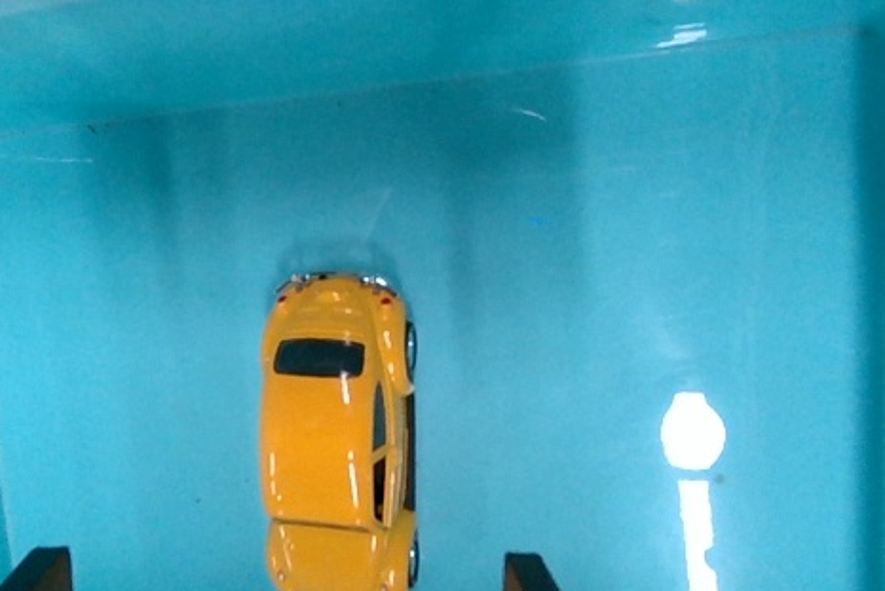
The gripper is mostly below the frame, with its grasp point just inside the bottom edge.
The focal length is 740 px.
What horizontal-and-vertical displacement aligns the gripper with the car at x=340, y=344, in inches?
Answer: 0.4 in to the right, then 1.6 in up.
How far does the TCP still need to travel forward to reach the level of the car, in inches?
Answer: Approx. 2.0 in.
